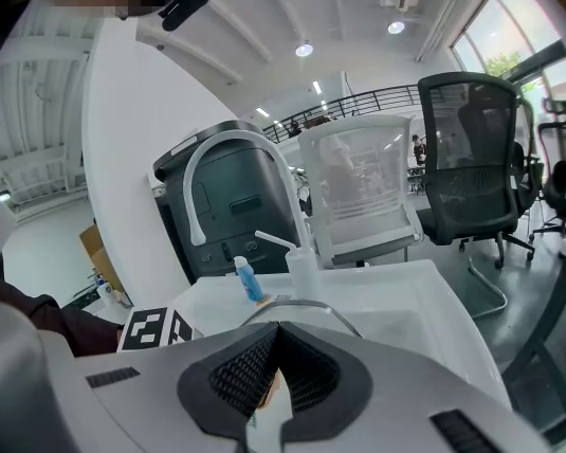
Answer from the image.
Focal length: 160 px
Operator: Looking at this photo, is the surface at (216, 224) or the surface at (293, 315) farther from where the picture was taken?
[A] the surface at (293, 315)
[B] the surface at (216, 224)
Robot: [B]
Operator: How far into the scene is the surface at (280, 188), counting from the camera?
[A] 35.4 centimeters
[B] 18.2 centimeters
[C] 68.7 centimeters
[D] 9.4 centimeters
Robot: [C]
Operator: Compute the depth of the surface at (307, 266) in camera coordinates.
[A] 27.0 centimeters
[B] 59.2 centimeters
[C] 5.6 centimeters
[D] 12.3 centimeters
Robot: [A]
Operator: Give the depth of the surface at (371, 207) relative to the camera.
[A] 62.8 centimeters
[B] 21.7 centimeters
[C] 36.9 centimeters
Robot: [A]
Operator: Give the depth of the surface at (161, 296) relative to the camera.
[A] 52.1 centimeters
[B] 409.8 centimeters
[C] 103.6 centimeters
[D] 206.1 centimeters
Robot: [A]
